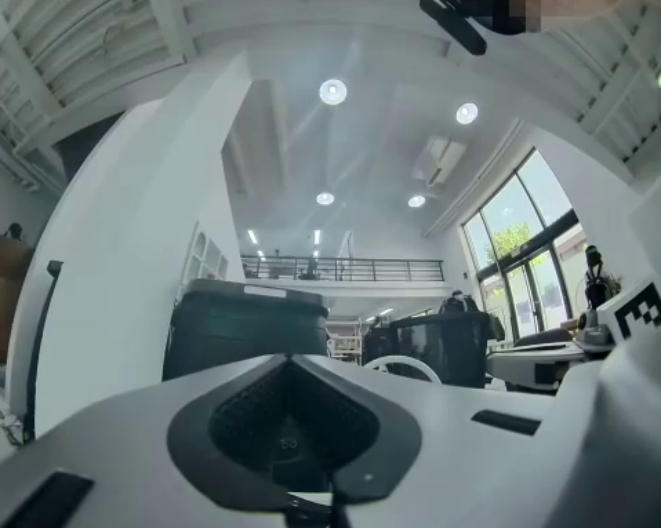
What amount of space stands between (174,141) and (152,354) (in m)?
0.578

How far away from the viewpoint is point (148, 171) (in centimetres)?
36.8

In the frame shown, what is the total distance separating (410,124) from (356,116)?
1398 mm

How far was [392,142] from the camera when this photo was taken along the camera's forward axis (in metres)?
5.143

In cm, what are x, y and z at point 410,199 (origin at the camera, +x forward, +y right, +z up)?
(670.9, 271.3, 212.6)

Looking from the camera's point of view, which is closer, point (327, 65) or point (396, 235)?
point (327, 65)

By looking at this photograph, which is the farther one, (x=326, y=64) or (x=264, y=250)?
(x=264, y=250)

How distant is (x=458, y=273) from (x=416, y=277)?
1.428 metres

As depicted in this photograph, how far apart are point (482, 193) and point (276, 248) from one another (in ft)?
22.954

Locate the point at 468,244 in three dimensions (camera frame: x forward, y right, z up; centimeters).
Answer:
(648.5, 461.4, 59.0)

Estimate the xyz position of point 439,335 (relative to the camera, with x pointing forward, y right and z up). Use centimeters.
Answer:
(94.2, 52.3, -34.1)

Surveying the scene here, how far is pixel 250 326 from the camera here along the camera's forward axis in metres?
0.588

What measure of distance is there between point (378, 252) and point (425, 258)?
5.910 ft

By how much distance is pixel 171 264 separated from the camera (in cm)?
47.3

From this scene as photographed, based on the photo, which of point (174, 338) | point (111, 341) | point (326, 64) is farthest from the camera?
point (326, 64)

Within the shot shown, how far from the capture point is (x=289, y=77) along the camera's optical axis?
3.380 ft

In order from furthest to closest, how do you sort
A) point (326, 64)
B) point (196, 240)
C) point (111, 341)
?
point (196, 240)
point (326, 64)
point (111, 341)

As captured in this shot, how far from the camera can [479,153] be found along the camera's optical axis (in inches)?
193.54

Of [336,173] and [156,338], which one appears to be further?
[336,173]

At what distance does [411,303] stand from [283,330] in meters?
7.438

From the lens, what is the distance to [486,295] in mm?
5709

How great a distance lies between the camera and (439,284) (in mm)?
7047

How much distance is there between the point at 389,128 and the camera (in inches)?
189.11
